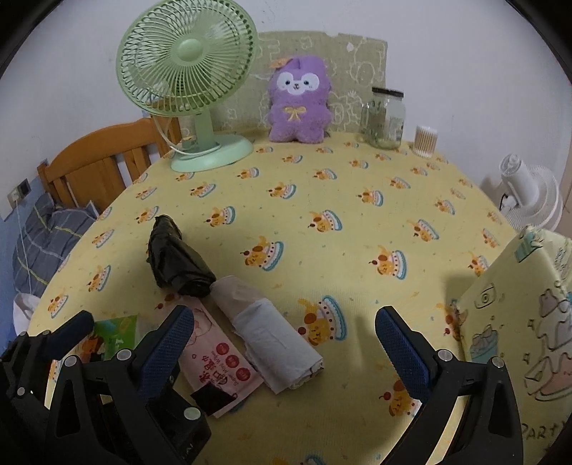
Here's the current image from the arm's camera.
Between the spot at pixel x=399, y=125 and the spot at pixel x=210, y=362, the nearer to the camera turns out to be the spot at pixel x=210, y=362.
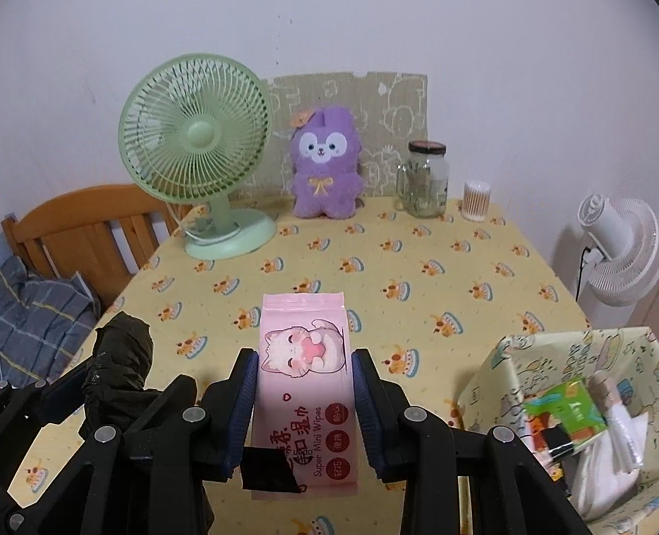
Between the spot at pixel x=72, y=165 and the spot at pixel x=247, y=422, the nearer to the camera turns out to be the spot at pixel x=247, y=422.
